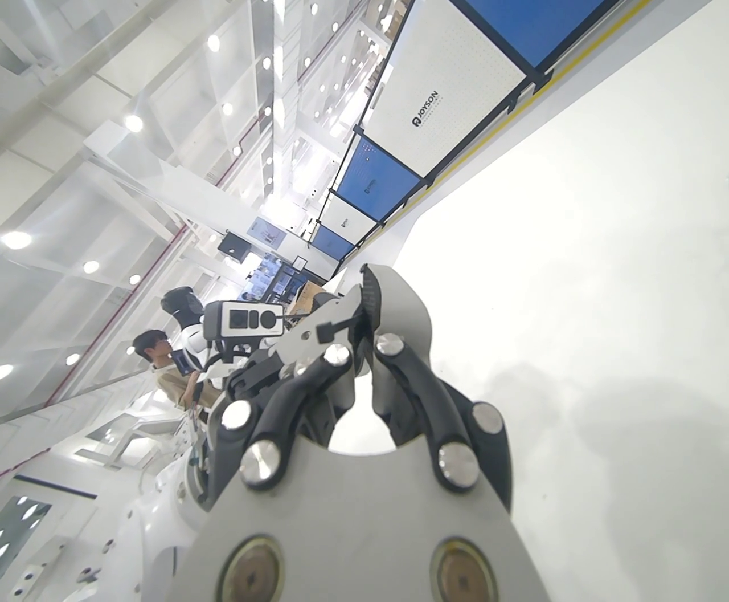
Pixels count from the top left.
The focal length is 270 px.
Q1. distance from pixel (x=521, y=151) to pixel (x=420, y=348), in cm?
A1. Approximately 42.1 centimetres.

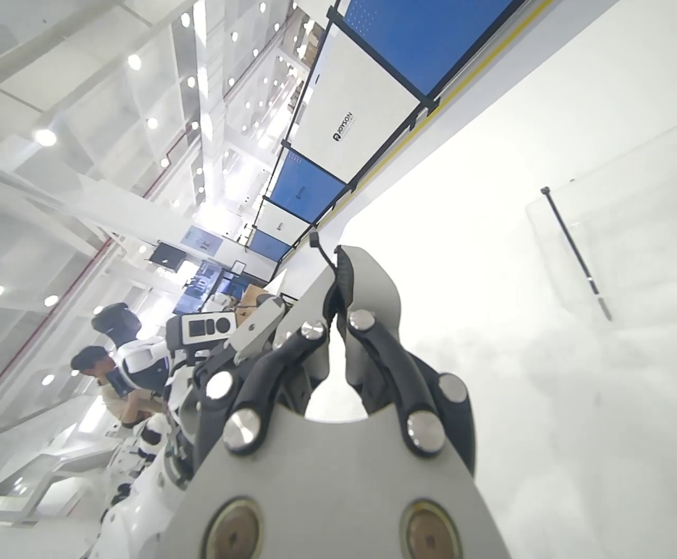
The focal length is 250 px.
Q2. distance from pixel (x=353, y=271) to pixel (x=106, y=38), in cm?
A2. Approximately 606.8 centimetres.

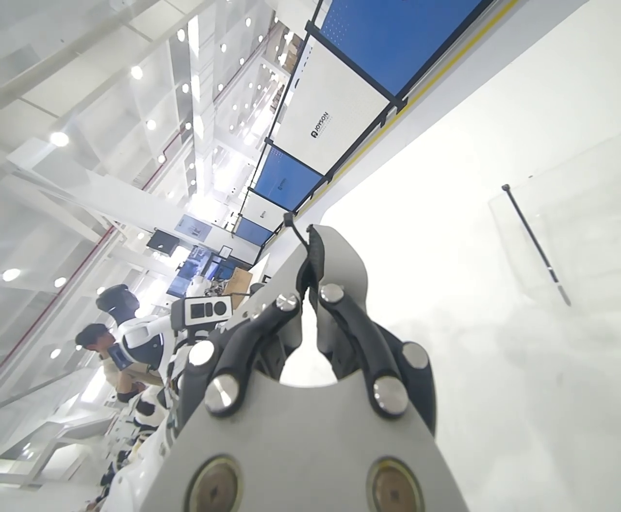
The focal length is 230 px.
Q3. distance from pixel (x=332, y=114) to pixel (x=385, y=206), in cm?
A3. Approximately 237.7 centimetres.

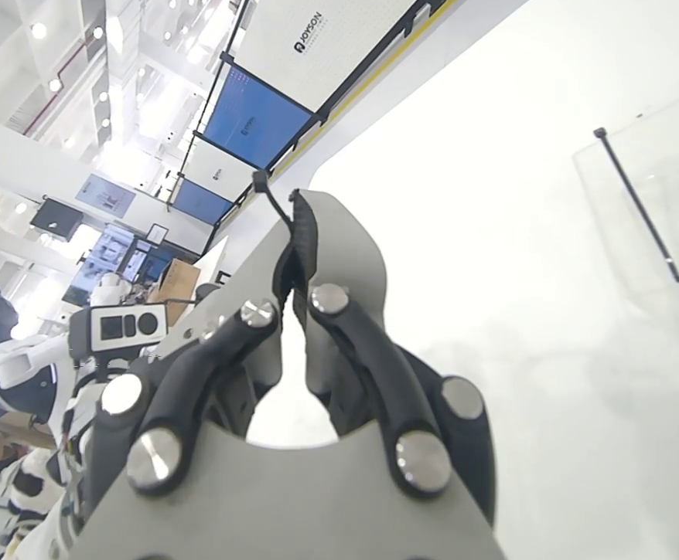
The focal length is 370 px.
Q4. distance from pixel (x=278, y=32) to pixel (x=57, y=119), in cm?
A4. Approximately 459.8 centimetres.

